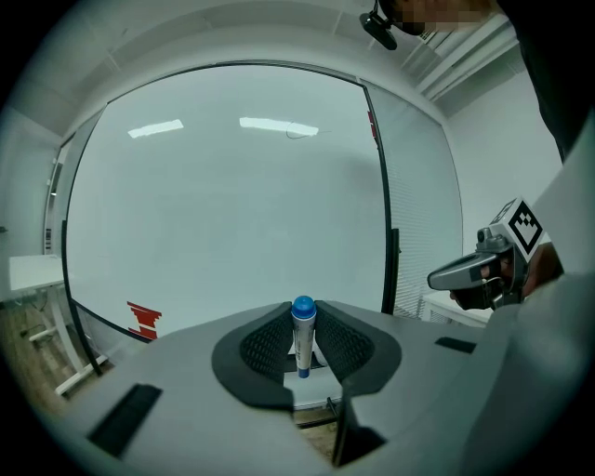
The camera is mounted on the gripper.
depth at point (x=293, y=204):
29.7 centimetres
sensor-to-point (x=346, y=229) distance:
31.9 centimetres
point (x=278, y=165) range from camera:
29.4 centimetres
